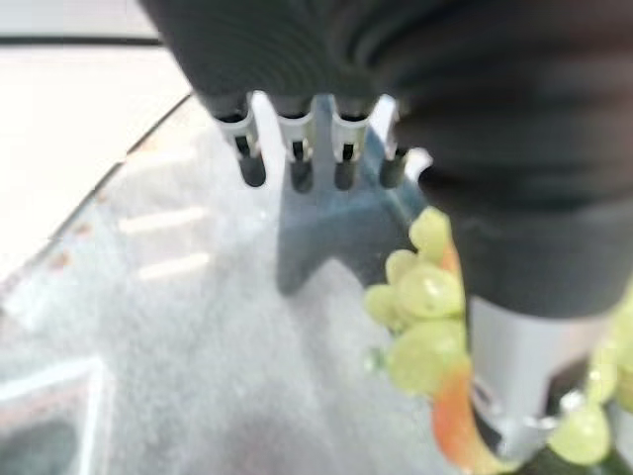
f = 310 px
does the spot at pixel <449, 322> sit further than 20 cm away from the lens no
